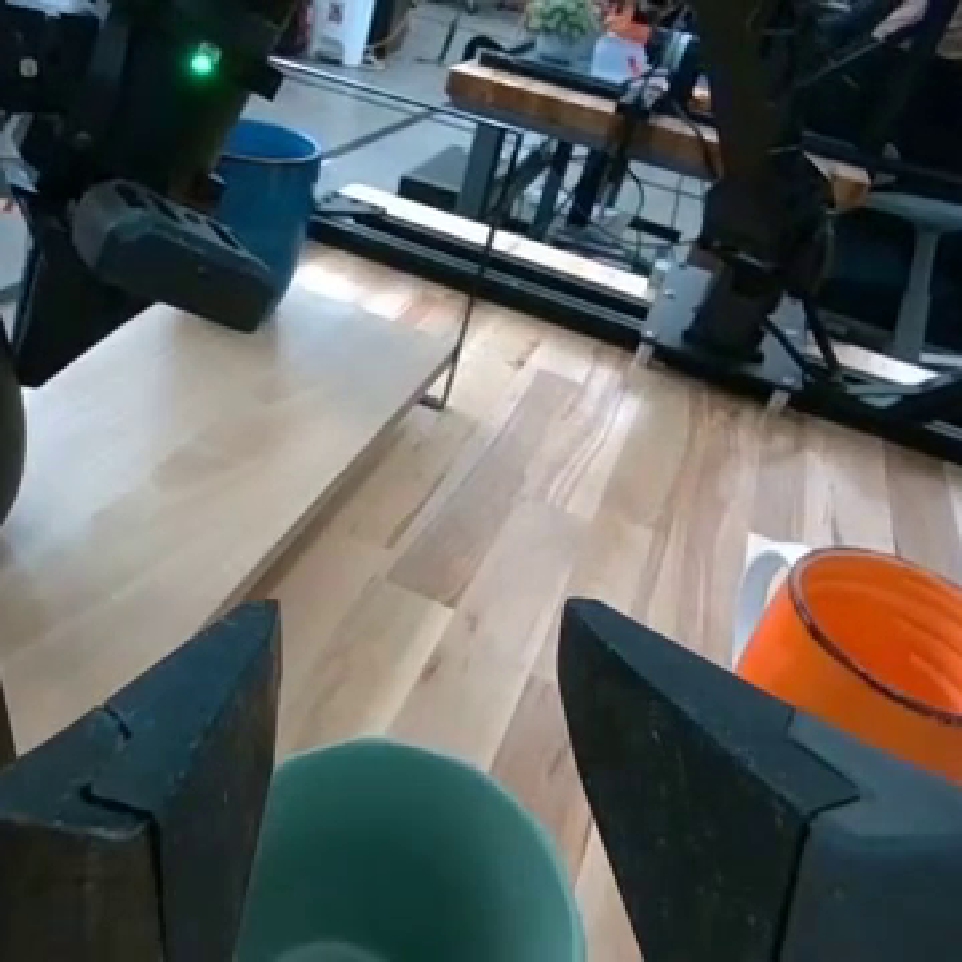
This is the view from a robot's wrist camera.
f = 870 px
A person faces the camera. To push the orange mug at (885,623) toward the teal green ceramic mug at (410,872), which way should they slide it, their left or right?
right
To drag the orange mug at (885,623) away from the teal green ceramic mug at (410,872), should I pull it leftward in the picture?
no
